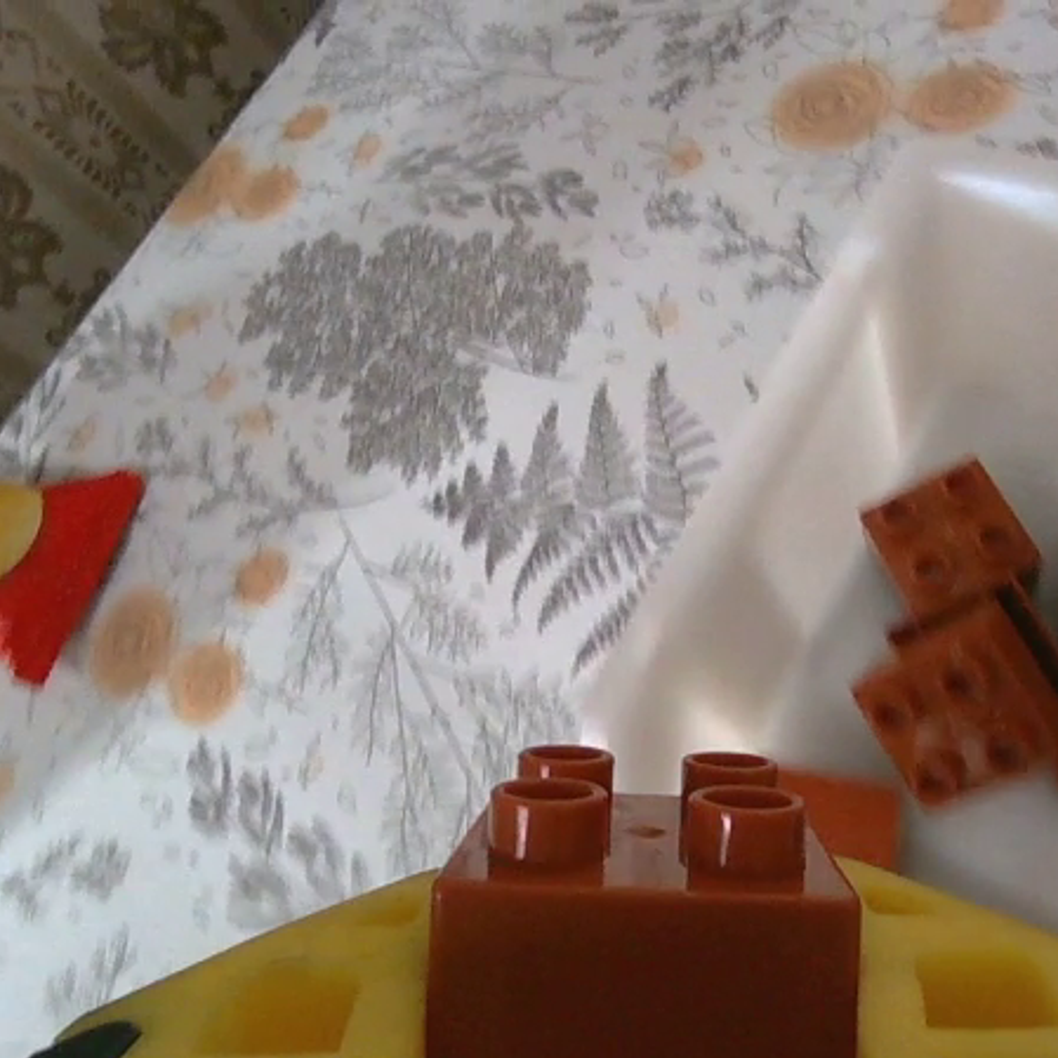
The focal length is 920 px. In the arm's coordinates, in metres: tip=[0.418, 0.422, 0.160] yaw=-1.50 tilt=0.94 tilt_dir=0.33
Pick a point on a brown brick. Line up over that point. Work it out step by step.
Brown brick: pixel (644, 979)
Spot straight below the gripper: (635, 915)
Gap right in the image ≈ 0.011 m
Gap up in the image ≈ -0.007 m
Image right, in the arm's axes = (cos(yaw), sin(yaw)) = (cos(-1.50), sin(-1.50)) = (0.071, -0.997)
Image up, in the arm's axes = (-sin(yaw), cos(yaw)) = (0.997, 0.071)
Move = gap right × image right + gap up × image up = 0.011 × (0.071, -0.997) + (-0.007) × (0.997, 0.071) = (-0.006, -0.011) m
New position = tip + move = (0.418, 0.422) + (-0.006, -0.011) = (0.412, 0.411) m
Length of the move = √((-0.006)² + (-0.011)²) = 0.013 m
Lined up before moving (within 0.02 m)? 0.013 < 0.02, so yes
